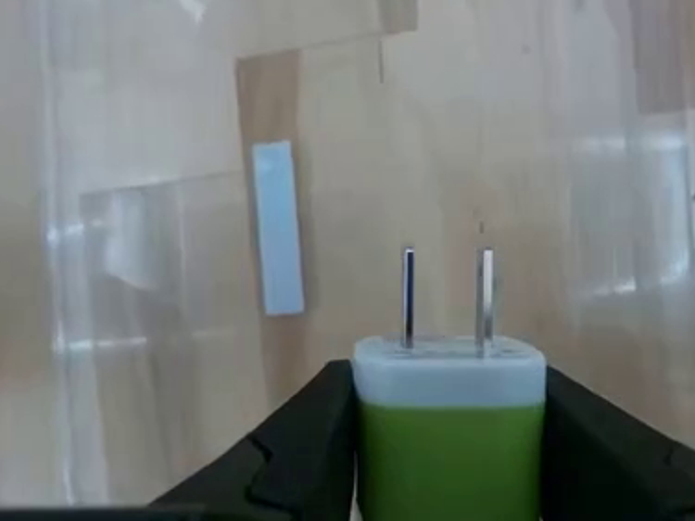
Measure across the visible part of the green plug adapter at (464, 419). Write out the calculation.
Real size: about 2.6 cm
Opposite edges: (360, 419), (542, 419)
Size in pixels = 542 - 360 = 182 px
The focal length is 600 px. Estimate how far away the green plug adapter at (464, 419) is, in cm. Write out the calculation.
Distance = focal length * real size / size in pixels = 600 * 2.6 / 182 = 8.6 cm
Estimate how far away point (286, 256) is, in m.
0.137
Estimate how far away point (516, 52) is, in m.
0.128
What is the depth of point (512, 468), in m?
0.083
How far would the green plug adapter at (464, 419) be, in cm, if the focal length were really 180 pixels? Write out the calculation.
Distance = focal length * real size / size in pixels = 180 * 2.6 / 182 = 2.6 cm
